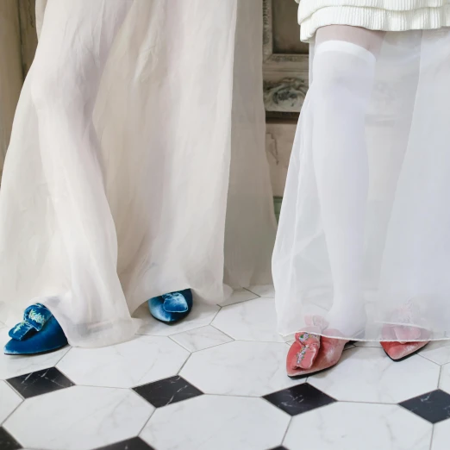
> What's the depth to the white thigh-high stocking at (342,169)? (Unit: metres) No need to be exact. Answer in JSON.
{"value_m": 2.0}
